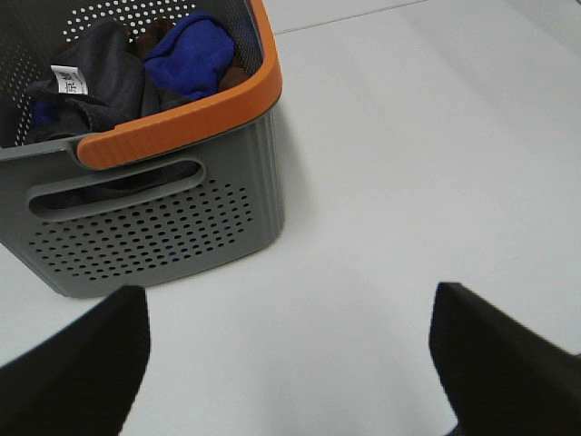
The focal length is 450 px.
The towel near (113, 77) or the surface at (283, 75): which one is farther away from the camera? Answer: The surface at (283, 75)
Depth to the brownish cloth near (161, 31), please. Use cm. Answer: ~57.5 centimetres
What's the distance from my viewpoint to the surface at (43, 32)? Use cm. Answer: ~55.9 centimetres
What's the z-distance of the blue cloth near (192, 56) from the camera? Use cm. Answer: ~52.5 centimetres
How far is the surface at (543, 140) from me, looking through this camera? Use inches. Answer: ~20.0 inches
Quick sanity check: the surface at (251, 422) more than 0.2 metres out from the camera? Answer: Yep
